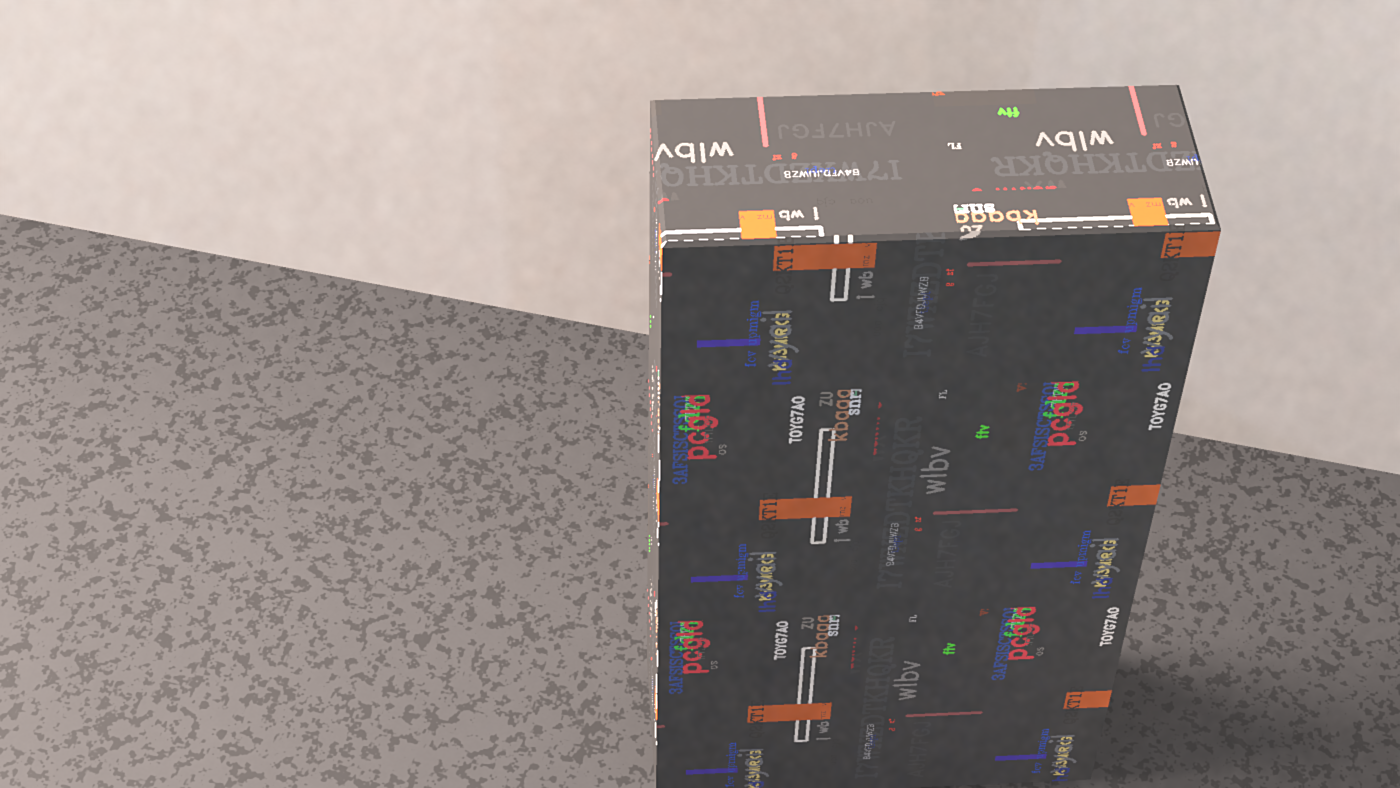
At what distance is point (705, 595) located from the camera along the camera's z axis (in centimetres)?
49.1

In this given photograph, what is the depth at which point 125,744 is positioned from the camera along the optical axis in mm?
550

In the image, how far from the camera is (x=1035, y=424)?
45.9cm

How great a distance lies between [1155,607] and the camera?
0.580 meters

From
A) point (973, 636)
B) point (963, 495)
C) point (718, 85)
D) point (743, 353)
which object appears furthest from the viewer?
point (718, 85)

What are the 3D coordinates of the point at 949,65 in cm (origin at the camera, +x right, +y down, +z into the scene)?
(5.4, -7.1, 55.0)

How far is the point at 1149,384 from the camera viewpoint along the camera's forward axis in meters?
0.453

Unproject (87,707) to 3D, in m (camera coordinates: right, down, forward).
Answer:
(-0.134, 0.069, 0.556)

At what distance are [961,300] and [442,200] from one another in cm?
21.4

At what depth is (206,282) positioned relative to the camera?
644 mm

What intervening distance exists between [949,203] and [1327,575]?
20.4cm

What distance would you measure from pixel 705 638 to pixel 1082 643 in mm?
76

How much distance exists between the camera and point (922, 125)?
44.0 cm

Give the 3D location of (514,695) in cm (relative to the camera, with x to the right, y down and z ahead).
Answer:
(-4.1, 6.7, 56.1)

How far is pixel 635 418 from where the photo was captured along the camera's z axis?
61.6 cm

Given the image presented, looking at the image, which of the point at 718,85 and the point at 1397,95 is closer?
the point at 1397,95

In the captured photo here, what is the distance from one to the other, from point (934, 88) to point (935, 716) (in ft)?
0.449

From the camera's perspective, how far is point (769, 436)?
457mm

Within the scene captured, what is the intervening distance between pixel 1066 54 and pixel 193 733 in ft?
0.782

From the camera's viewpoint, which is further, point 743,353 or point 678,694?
point 678,694

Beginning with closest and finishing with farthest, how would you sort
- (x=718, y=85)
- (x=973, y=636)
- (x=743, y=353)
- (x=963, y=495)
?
(x=743, y=353), (x=963, y=495), (x=973, y=636), (x=718, y=85)

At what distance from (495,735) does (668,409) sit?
132 millimetres

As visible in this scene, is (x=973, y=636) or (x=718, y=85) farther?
(x=718, y=85)
